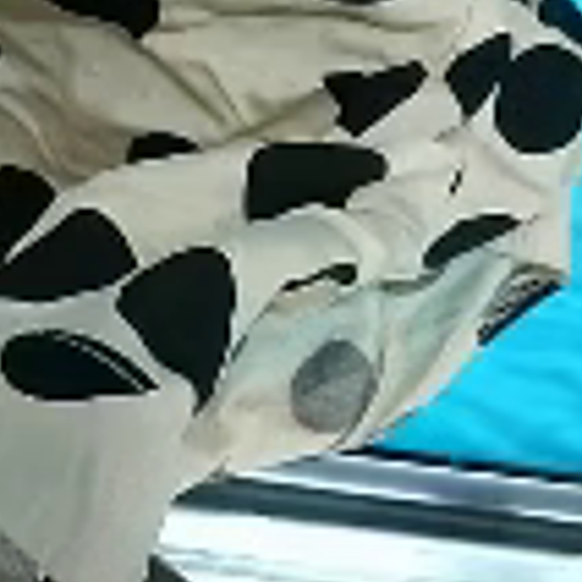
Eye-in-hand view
Pixel (277, 398) sits 37.8 cm from the camera.
The distance from the camera to pixel (452, 310) comes out to 37.6 cm.
The camera is separated from pixel (326, 518) by 41.2 cm.
